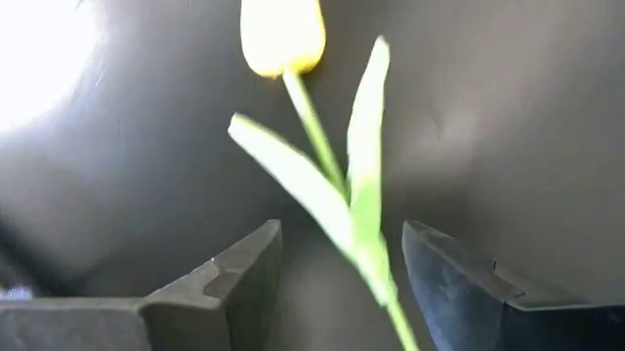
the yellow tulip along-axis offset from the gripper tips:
4.1 cm
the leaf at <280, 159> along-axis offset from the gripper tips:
3.4 cm
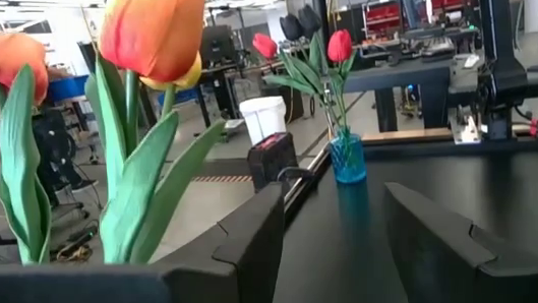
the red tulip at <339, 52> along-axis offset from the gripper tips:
38.7 cm
